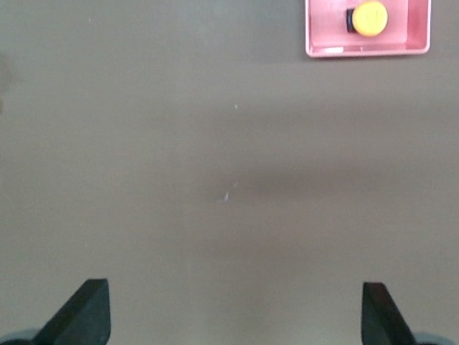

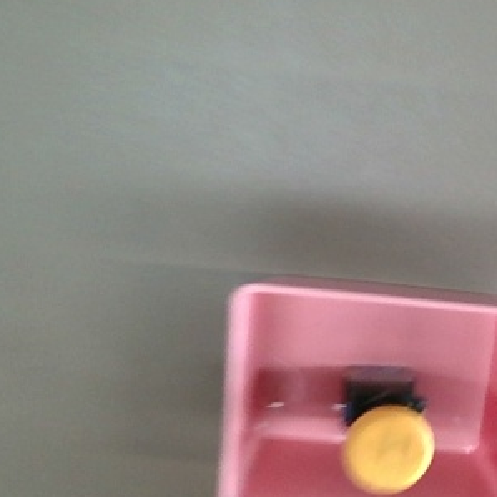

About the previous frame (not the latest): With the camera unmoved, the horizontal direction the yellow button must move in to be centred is left.
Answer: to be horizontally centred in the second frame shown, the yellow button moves left.
